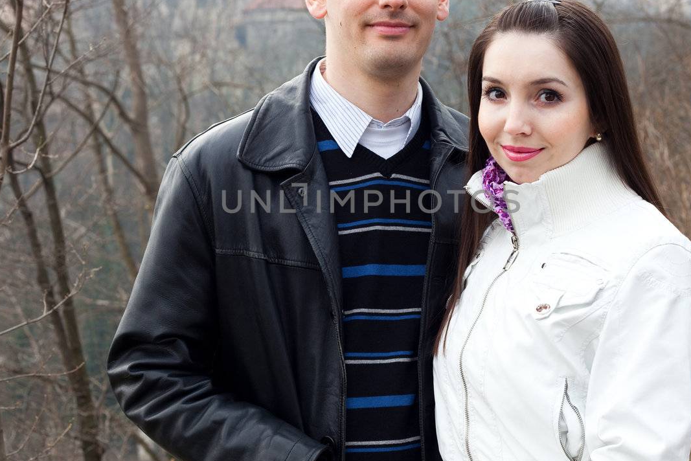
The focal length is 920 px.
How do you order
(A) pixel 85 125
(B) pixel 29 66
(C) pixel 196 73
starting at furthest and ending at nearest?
(C) pixel 196 73 > (A) pixel 85 125 > (B) pixel 29 66

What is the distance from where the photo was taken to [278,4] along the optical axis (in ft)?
57.2

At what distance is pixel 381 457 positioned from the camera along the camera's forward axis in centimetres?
216

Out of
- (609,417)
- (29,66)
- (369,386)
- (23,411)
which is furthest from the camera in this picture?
(23,411)

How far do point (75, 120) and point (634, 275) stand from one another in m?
9.54

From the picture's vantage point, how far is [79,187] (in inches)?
393

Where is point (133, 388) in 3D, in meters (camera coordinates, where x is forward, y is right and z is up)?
(2.07, -0.47, -0.35)

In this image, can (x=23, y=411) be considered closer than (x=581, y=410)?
No

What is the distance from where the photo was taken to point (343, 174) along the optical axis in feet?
7.42

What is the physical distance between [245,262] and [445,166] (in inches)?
22.1

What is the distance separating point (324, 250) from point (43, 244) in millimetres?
7220

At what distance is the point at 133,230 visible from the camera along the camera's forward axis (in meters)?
17.7

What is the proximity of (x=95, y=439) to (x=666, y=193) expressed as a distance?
481 centimetres

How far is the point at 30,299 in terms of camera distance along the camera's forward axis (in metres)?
8.94

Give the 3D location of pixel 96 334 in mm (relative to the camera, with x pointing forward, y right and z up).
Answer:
(13365, -3567, -1488)

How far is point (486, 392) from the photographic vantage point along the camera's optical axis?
73.5 inches

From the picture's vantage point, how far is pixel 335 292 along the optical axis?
6.94 feet

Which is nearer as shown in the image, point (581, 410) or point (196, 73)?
point (581, 410)

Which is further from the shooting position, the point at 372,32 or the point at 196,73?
the point at 196,73

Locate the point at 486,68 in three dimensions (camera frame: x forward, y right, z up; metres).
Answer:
(1.97, 0.30, 0.35)

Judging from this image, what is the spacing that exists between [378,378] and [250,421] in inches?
12.8

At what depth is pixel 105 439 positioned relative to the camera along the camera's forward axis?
324 inches

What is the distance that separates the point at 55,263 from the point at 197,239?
5.64 m
